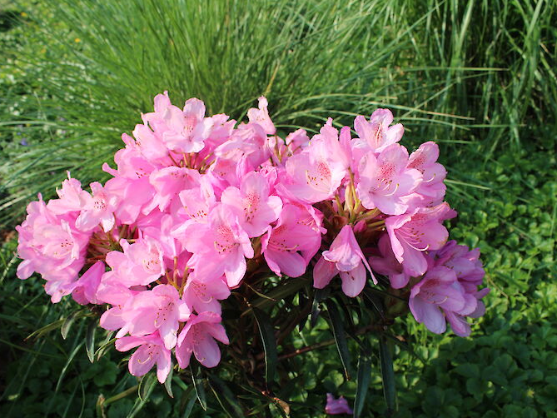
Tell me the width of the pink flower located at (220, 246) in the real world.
60 millimetres

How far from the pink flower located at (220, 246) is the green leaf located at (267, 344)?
117 millimetres

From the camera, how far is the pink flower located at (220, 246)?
587 millimetres

